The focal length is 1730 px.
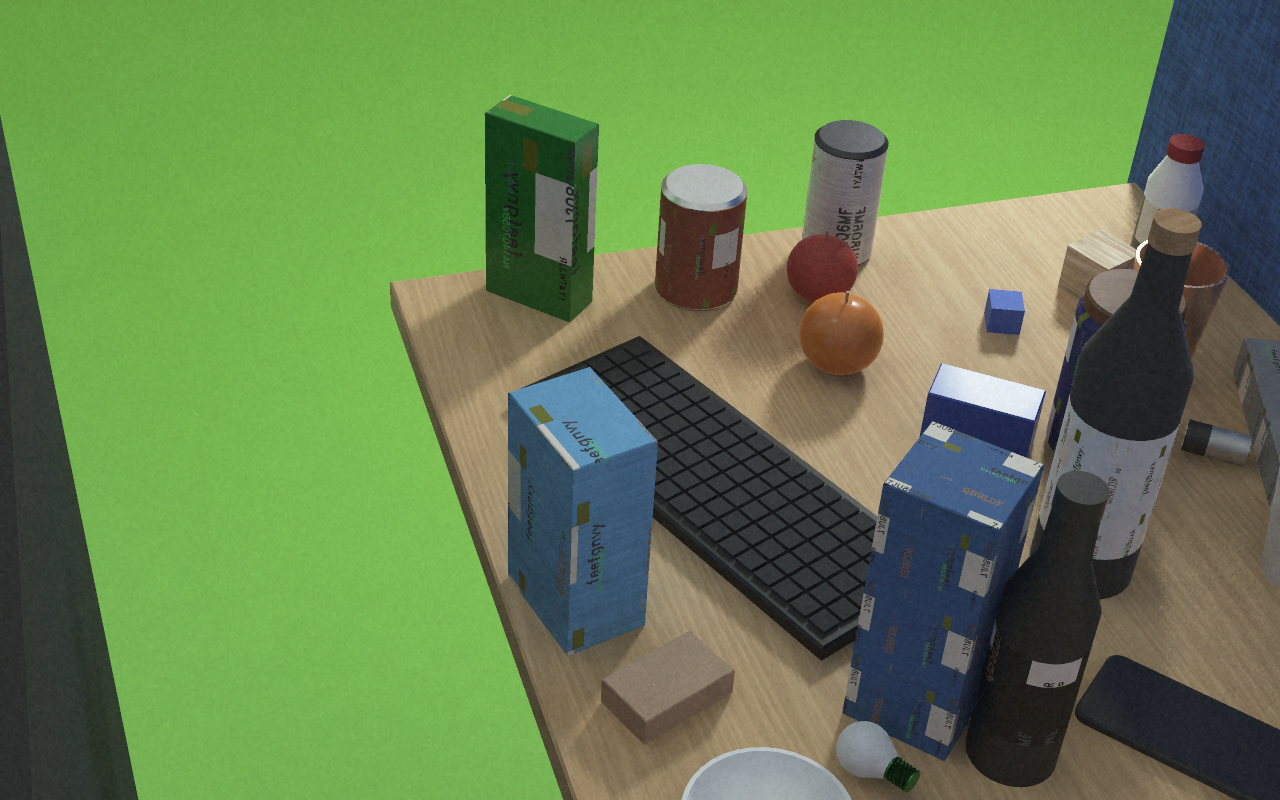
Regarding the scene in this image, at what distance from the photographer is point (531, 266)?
1.487 metres

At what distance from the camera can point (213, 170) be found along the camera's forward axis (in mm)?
3260

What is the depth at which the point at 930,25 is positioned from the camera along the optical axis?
3897 mm

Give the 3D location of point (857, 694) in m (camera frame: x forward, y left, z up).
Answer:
(1.145, -0.144, -0.195)

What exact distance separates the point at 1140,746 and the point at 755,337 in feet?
1.664

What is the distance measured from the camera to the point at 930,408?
1.367 metres

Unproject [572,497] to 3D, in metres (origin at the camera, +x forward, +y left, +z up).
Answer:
(1.102, 0.043, -0.062)

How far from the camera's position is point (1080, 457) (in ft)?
3.927

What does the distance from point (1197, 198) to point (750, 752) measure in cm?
72.7

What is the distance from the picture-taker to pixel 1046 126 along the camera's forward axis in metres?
3.553

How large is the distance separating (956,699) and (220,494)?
1.666 meters

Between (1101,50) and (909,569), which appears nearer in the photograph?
(909,569)

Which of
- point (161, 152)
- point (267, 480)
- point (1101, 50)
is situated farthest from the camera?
point (1101, 50)

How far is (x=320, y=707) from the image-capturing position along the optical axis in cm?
223.7

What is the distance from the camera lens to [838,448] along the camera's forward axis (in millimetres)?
1384

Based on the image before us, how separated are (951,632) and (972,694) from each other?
0.277 feet

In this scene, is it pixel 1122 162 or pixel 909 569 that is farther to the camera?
pixel 1122 162
